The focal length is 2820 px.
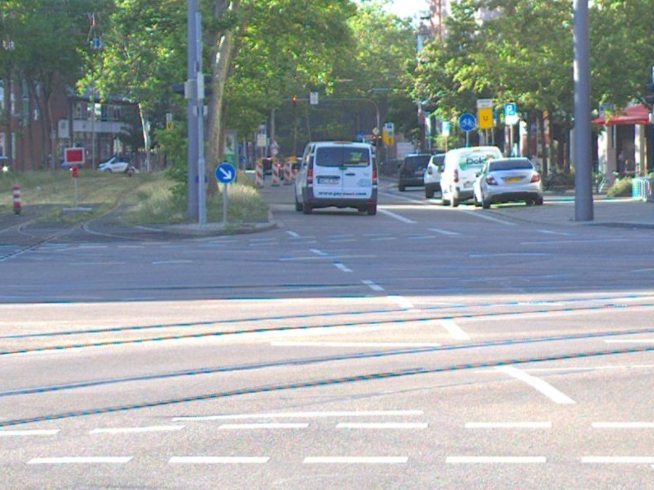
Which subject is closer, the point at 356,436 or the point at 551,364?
the point at 356,436

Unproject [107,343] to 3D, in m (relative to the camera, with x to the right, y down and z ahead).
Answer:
(-1.87, 0.83, 24.12)

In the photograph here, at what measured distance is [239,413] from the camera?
17386 mm

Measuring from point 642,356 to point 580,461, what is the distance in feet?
24.9

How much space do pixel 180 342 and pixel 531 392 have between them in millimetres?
6063

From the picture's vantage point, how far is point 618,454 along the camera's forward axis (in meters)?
14.6

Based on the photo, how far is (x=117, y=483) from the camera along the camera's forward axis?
1343 cm

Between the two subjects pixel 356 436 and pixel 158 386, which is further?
pixel 158 386

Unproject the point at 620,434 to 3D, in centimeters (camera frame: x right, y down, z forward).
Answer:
(164, 105, 1567)

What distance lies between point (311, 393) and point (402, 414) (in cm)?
186

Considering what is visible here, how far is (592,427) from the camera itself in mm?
16065

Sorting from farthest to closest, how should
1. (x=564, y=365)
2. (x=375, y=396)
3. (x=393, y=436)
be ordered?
(x=564, y=365), (x=375, y=396), (x=393, y=436)

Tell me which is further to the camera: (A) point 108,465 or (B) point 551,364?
(B) point 551,364

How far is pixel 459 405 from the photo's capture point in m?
17.5

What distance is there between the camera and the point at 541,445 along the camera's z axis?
15.1 meters

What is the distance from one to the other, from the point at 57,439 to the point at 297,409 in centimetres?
201

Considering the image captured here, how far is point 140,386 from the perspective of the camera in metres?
19.4

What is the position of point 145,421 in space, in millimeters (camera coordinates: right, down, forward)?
(-1077, 1045, 16850)

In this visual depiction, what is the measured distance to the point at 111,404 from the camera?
1822 centimetres

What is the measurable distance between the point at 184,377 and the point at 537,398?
11.4 ft

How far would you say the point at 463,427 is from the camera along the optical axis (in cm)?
1612

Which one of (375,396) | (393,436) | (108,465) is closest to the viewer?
(108,465)

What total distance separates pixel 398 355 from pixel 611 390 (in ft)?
12.0
